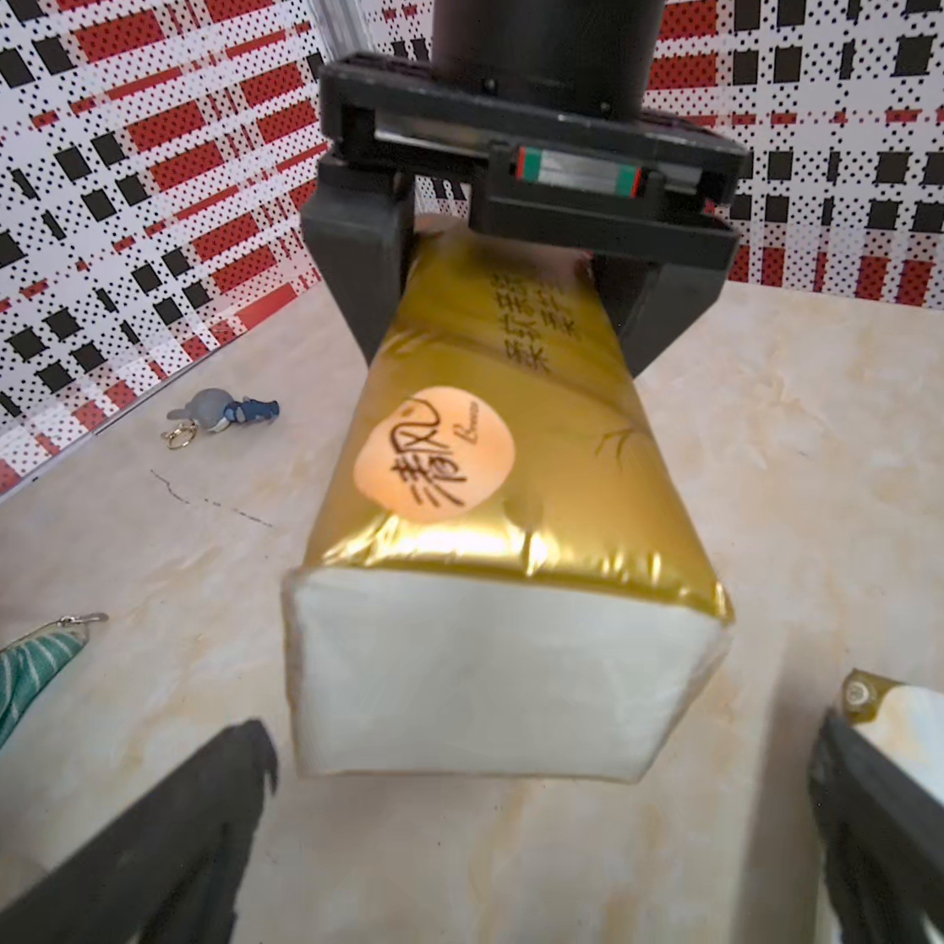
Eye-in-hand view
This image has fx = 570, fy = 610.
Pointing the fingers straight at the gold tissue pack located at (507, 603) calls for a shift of 4mm left and 21mm up.
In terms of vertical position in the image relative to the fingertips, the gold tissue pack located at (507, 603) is further up.
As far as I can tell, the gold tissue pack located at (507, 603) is 95mm from the camera.
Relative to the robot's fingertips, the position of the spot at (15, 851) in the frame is lower.
